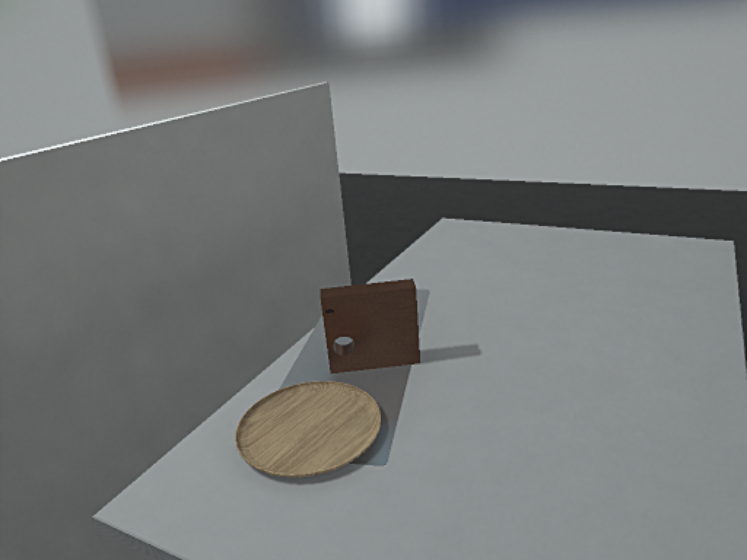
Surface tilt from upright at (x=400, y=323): 0°
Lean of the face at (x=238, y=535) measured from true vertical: 90°
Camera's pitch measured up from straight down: 66°
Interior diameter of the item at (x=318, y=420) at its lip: 0.204 metres
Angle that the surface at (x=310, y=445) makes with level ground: 0°
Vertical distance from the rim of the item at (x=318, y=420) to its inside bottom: 0.011 metres
